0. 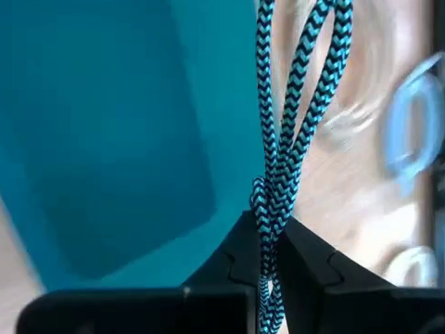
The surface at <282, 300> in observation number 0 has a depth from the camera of 8.7 cm.
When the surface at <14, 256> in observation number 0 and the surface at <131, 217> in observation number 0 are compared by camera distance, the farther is the surface at <131, 217> in observation number 0.
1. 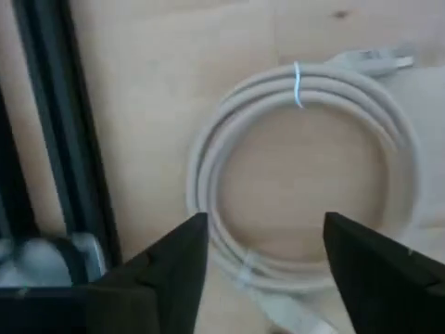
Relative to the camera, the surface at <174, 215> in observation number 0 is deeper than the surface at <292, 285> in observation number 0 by 13.0 cm.
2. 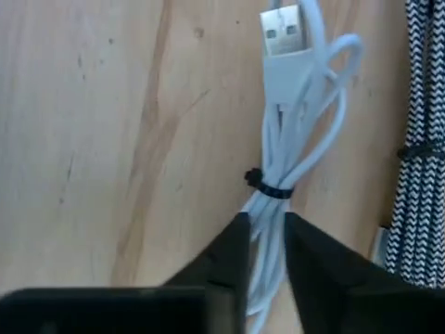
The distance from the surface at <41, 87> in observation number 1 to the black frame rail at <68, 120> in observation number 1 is 2.1 cm.
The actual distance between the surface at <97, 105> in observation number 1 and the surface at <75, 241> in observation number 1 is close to 8.2 cm.
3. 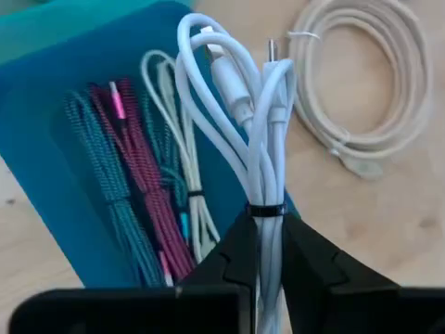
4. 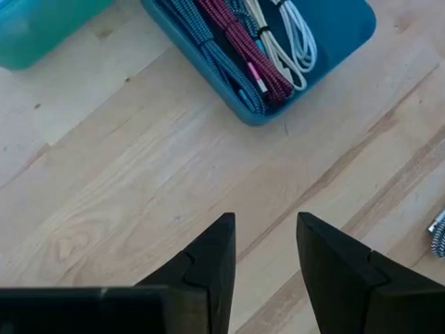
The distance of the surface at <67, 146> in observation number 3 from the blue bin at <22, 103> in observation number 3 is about 3.7 cm.
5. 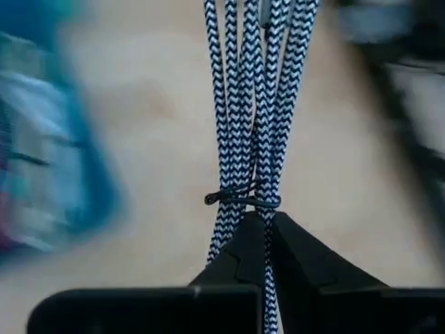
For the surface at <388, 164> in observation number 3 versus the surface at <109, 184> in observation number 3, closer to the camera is the surface at <109, 184> in observation number 3.
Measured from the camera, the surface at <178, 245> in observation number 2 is 11.9 cm away.
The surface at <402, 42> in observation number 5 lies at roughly 38.5 cm from the camera.
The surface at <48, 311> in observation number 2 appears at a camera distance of 3.7 cm.
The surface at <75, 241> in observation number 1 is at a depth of 18.1 cm.
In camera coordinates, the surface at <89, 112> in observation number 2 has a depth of 11.3 cm.
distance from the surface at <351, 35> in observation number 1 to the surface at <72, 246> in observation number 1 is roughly 19.6 cm
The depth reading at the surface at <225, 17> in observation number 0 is 20.8 cm.
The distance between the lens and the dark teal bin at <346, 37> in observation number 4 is 25.7 cm.
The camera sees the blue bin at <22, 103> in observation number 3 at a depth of 20.3 cm.
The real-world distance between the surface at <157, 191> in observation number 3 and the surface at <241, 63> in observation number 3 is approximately 13.6 cm.
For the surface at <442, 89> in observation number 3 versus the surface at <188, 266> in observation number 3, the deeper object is the surface at <442, 89> in observation number 3.
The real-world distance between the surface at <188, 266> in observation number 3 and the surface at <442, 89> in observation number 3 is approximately 30.3 cm.
